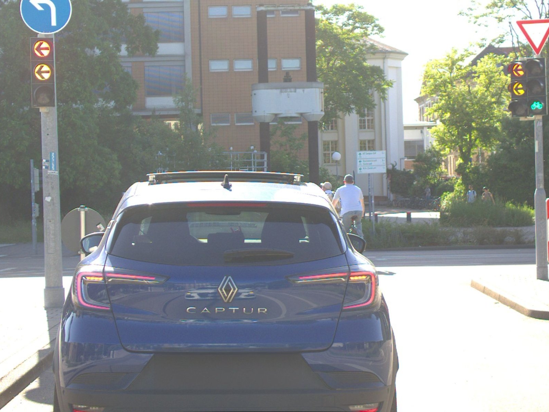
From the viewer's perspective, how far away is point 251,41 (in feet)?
261

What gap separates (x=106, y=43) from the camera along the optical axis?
55.2 meters

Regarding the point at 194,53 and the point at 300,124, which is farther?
the point at 194,53

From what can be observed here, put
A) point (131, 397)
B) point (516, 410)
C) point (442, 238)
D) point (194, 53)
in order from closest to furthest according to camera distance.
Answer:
point (131, 397)
point (516, 410)
point (442, 238)
point (194, 53)

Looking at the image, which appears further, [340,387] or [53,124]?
[53,124]

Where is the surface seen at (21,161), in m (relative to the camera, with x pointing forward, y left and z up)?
(50.94, 10.98, 1.93)

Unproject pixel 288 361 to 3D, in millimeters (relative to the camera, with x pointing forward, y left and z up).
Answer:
(5722, -70, -749)

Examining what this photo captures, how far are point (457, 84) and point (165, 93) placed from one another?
19.7m

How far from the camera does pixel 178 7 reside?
261ft

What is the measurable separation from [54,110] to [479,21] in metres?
29.5

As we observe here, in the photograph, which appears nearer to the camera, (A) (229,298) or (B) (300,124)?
(A) (229,298)

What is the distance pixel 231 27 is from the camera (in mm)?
79434

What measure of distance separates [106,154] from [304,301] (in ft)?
161

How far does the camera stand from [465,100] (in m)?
75.9

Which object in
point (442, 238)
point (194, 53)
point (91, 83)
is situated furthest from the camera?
point (194, 53)

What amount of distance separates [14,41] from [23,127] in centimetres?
376

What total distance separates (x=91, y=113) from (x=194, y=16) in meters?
27.8

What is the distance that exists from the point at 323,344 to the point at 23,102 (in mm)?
54852

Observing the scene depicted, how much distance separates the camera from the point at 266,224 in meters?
5.93

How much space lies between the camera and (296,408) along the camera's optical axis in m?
5.69

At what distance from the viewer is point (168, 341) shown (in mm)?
5683

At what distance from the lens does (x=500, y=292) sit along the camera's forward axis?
16.0m

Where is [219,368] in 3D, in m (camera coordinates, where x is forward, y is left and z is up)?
(5.79, 0.27, -0.79)
